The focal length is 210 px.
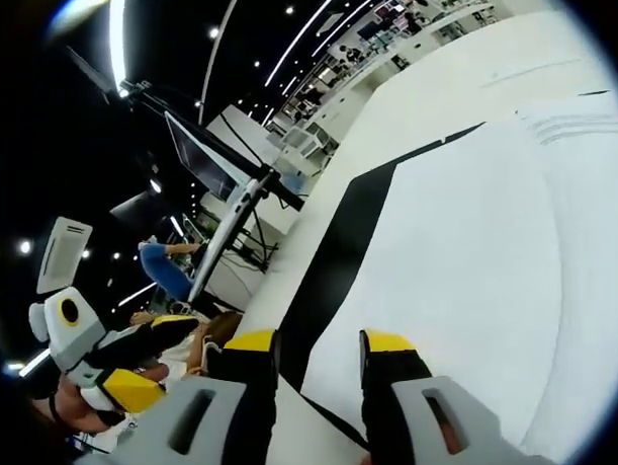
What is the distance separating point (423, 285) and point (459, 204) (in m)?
0.076

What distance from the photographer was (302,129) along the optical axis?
2.906 meters

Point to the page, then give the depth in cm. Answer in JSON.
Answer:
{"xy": [469, 226], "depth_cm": 12.6}

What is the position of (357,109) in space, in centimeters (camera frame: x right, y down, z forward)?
(54.2, -140.6, 212.0)

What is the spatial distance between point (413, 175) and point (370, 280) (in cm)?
13.5

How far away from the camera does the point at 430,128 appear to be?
0.253 meters

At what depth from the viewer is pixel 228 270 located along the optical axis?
1.459m

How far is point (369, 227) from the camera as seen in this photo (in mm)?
245

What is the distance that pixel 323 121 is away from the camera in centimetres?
250.9

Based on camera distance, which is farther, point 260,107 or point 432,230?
point 260,107

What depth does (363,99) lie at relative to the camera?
2085mm

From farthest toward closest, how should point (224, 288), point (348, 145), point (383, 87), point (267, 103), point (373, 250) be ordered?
point (267, 103)
point (224, 288)
point (383, 87)
point (348, 145)
point (373, 250)

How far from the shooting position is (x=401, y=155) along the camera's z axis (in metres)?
0.281

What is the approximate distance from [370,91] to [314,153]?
4.235ft

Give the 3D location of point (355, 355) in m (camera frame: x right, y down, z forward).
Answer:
(0.036, 0.097, 0.147)

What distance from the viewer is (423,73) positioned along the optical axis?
1.414 feet

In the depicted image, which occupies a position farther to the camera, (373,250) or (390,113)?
(390,113)

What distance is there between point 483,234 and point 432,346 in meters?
0.084
